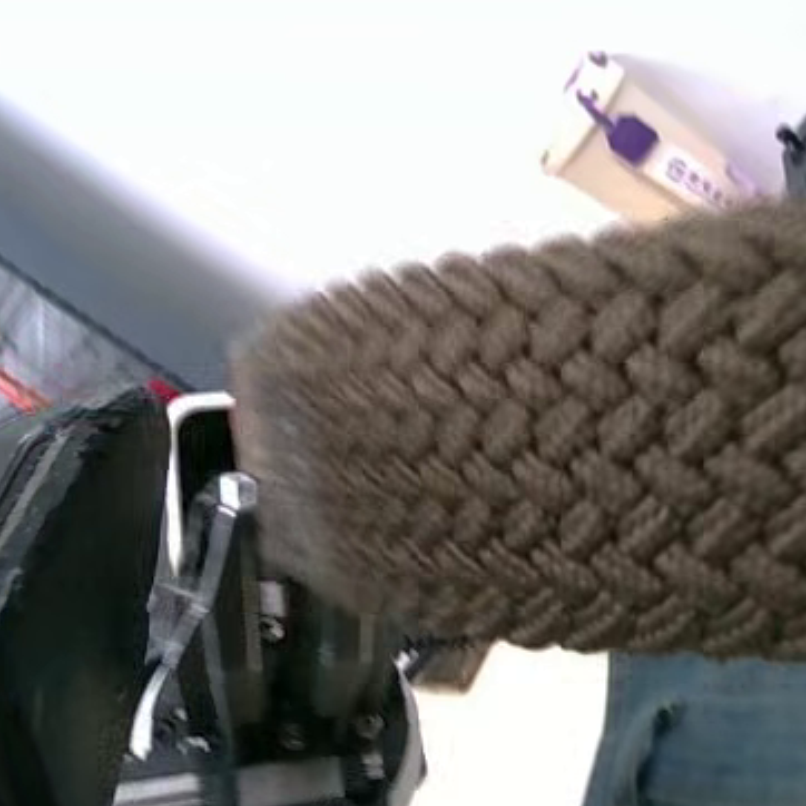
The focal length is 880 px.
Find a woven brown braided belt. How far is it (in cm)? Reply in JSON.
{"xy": [466, 410], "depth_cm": 5.3}
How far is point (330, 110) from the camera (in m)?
0.822
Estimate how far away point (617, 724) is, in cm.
41.0
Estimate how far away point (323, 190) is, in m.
0.894
